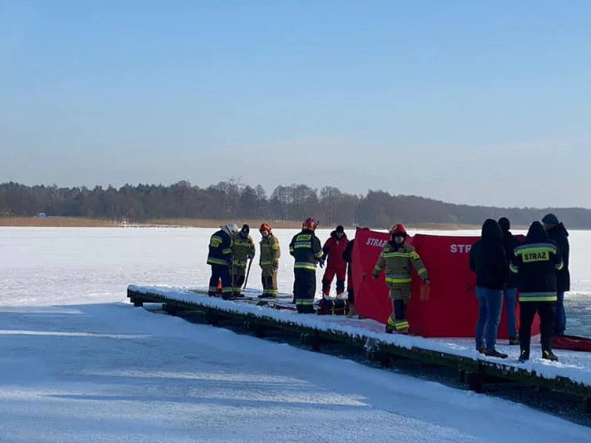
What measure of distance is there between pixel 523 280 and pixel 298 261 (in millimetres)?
5165

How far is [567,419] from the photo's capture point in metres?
6.93

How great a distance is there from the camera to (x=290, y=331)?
1141 cm

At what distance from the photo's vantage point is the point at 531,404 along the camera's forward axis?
24.6 feet

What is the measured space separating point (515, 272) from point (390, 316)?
2.43 metres

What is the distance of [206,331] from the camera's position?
12770mm

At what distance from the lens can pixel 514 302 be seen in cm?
944

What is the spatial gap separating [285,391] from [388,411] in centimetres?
124

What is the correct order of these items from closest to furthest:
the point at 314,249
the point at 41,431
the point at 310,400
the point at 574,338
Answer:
the point at 41,431 < the point at 310,400 < the point at 574,338 < the point at 314,249

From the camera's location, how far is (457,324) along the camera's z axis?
9.67 m

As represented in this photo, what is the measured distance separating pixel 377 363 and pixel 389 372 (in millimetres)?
578

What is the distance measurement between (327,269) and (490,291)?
5.53 meters

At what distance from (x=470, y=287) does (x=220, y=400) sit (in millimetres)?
3626

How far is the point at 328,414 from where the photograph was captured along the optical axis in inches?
271

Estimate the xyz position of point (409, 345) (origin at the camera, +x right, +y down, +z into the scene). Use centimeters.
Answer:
(125, 137, 877)

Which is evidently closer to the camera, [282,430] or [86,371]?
[282,430]

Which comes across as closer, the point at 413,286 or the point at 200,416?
the point at 200,416

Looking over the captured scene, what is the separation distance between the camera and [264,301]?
13.5m

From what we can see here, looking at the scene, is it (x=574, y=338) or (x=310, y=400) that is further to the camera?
(x=574, y=338)

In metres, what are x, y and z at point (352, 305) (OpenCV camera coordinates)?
(0.85, 1.25, 11.84)

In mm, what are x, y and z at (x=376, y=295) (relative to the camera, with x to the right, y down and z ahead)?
(1127, 1029, 11044)

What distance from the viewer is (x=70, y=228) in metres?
72.4

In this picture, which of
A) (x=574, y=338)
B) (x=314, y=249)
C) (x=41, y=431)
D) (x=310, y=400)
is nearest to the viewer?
(x=41, y=431)
